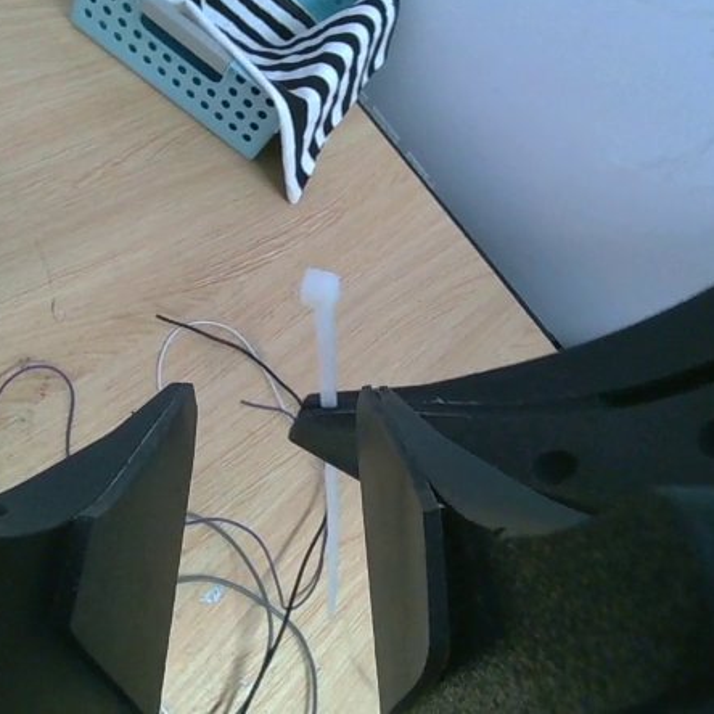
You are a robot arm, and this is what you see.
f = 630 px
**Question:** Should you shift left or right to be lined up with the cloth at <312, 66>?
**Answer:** right

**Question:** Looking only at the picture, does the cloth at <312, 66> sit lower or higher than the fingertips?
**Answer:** higher

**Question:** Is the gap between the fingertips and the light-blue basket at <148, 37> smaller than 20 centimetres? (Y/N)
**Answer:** N

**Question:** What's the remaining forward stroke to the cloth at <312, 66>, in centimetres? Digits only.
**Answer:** 41.6

